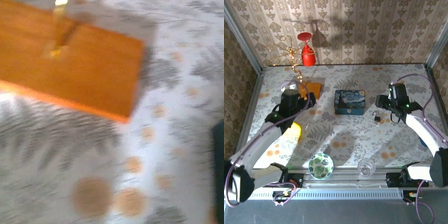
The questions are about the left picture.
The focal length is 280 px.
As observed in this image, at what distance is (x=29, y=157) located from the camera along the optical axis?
0.979 feet

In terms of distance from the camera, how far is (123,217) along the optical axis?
0.294 metres

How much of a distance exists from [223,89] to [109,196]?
22.2 centimetres

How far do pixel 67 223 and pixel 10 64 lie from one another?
0.180 metres

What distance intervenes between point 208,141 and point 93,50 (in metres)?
0.185

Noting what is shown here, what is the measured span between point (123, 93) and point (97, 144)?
67mm

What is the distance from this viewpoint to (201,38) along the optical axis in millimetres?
432

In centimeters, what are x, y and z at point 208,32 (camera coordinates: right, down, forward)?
(15.6, -12.9, 44.2)

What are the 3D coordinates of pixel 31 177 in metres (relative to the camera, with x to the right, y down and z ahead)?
(-0.080, 0.065, 0.291)

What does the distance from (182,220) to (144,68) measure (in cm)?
19.3

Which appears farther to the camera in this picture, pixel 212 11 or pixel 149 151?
pixel 212 11

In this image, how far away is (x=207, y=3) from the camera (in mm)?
475

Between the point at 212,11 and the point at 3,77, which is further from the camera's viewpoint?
the point at 212,11

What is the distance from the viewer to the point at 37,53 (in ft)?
1.096

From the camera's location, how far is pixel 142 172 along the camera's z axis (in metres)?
0.318

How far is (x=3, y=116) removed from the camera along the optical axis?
0.311 metres

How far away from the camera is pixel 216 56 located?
1.385ft

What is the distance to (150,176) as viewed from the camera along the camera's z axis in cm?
31.8

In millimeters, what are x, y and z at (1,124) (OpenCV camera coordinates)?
(-118, 13, 306)

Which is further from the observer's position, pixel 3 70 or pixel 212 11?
pixel 212 11

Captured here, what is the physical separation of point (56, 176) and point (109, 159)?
5.9 cm
